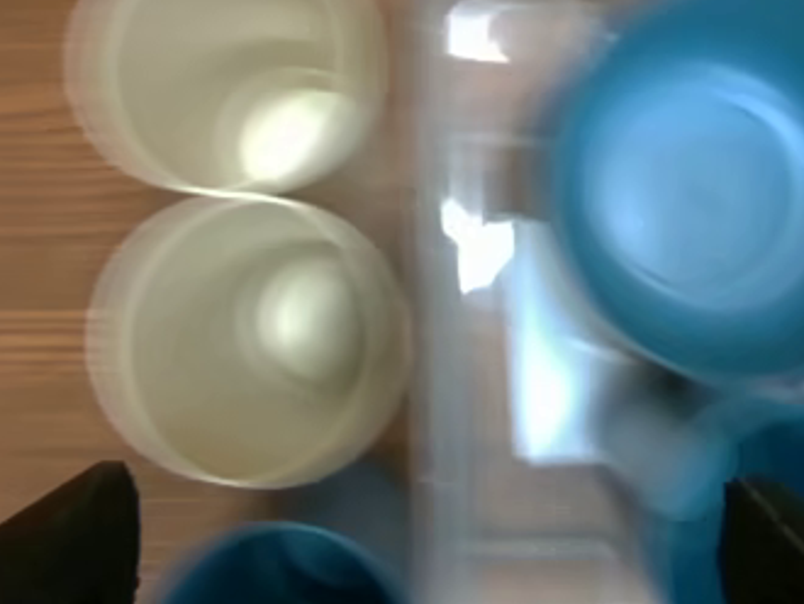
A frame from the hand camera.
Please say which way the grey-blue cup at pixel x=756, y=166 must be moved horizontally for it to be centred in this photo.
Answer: left
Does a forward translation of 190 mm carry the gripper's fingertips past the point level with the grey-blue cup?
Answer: nope
